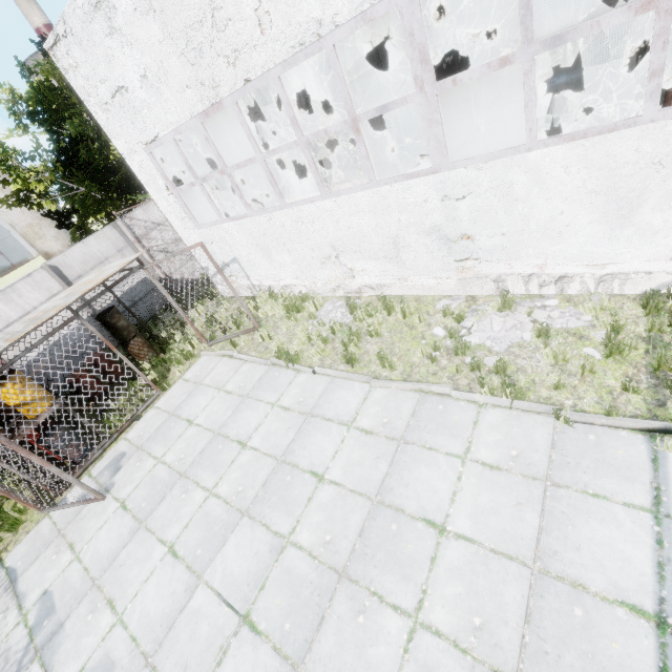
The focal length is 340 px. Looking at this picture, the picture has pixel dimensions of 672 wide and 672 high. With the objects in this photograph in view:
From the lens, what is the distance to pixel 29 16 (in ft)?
190

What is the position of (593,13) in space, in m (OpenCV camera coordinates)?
(5.80, -7.26, 7.55)

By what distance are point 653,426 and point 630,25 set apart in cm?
867

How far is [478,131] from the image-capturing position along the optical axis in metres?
9.58

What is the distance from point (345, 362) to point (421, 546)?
375 centimetres

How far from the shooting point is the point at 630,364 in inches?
192

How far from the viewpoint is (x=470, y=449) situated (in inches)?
191

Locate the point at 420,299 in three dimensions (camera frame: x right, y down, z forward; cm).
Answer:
(201, -86, 800)

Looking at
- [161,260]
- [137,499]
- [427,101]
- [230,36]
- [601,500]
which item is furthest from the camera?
[161,260]

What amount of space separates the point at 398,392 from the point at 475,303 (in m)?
2.67

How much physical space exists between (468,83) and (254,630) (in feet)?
41.4

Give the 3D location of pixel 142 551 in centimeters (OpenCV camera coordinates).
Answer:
(-332, 370, 575)

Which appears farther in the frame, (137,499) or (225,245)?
(225,245)

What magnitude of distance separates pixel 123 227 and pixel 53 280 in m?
3.27

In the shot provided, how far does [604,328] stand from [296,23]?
6997mm

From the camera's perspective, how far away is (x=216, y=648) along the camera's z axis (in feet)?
13.8

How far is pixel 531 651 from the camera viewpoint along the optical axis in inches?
126

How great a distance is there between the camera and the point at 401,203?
6707mm

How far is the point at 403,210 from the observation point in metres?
6.80

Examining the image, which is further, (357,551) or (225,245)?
(225,245)

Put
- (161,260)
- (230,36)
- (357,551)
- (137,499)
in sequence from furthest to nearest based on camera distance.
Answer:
1. (161,260)
2. (137,499)
3. (230,36)
4. (357,551)

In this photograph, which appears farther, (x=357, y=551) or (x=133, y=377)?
(x=133, y=377)

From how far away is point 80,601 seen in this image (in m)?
5.51
